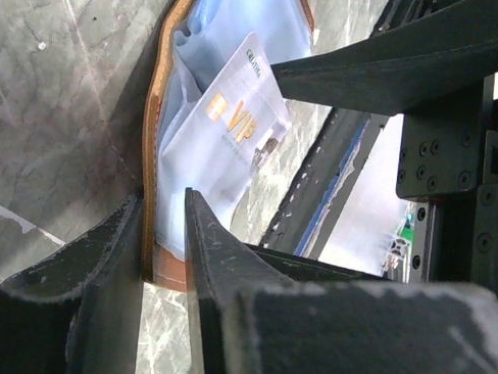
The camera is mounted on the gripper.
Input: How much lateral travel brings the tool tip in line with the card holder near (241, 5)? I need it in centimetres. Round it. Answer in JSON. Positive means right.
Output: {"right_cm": 3}
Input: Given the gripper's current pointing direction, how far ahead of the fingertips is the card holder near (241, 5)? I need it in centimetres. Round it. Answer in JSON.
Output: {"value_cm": 7}
